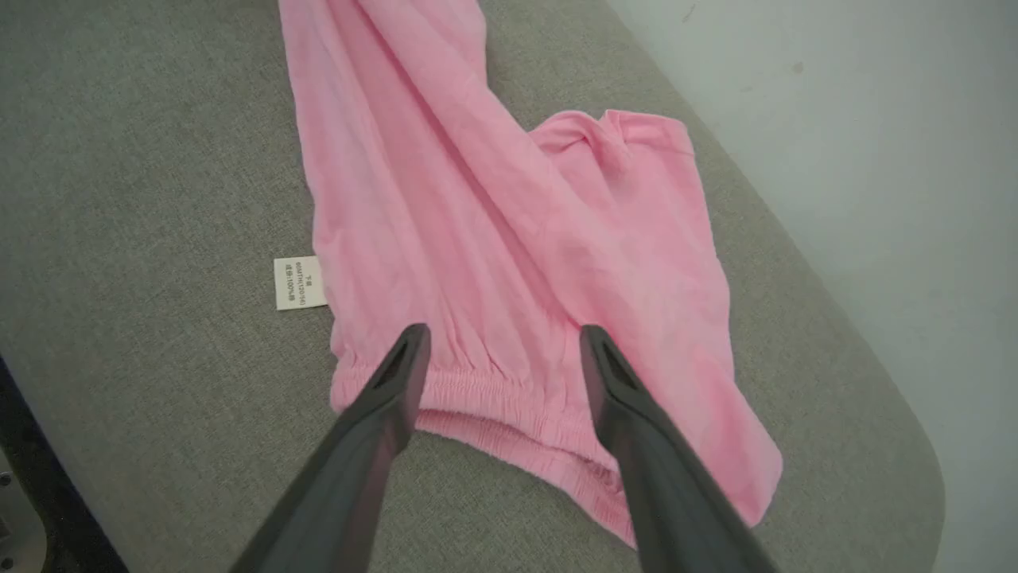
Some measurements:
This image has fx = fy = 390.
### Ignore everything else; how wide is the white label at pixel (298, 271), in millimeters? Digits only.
22

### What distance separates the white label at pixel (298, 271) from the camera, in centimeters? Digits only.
19.3

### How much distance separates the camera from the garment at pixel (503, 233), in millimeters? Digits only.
220

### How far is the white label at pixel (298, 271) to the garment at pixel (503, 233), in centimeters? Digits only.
10.8

